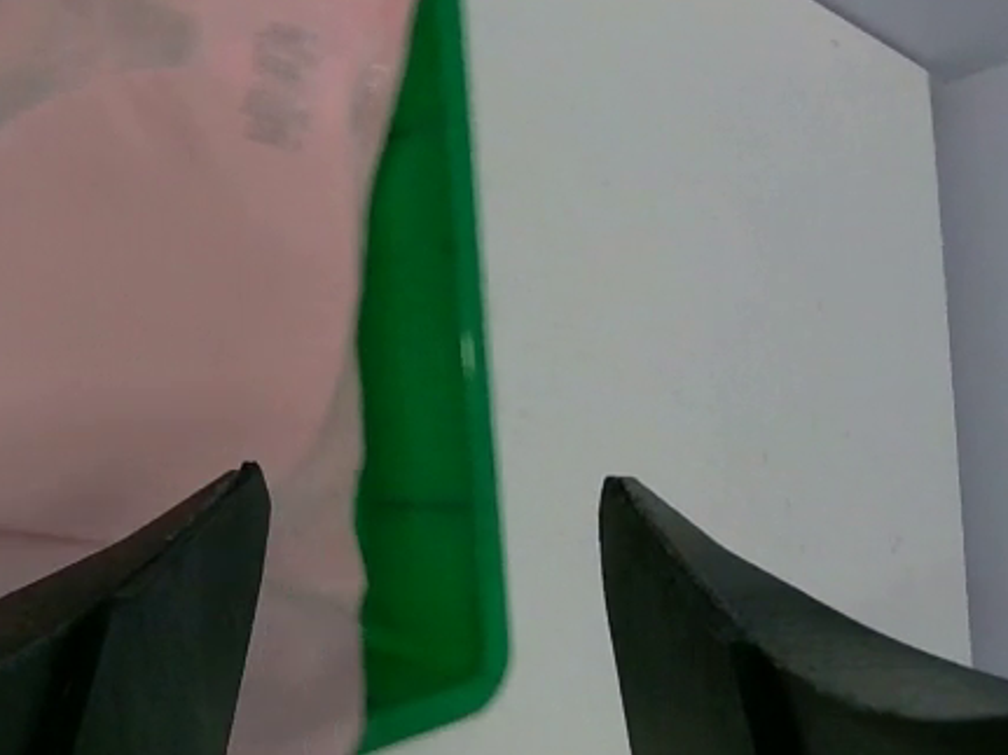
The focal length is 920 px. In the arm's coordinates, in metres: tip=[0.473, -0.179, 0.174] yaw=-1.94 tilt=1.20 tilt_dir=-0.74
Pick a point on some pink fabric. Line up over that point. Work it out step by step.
Pink fabric: pixel (78, 284)
Where the gripper would land: (122, 505)
Offset right in the image ≈ -0.017 m
Offset up in the image ≈ 0.057 m
Image right, in the arm's axes = (cos(yaw), sin(yaw)) = (cos(-1.94), sin(-1.94)) = (-0.361, -0.933)
Image up, in the arm's axes = (-sin(yaw), cos(yaw)) = (0.933, -0.361)
Move = offset right × image right + offset up × image up = -0.017 × (-0.361, -0.933) + 0.057 × (0.933, -0.361) = (0.059, -0.005) m
New position = tip + move = (0.473, -0.179) + (0.059, -0.005) = (0.532, -0.184) m
Length of the move = √(0.059² + (-0.005)²) = 0.059 m
Lined up before the move (within 0.02 m)? 0.059 ≥ 0.02, so no
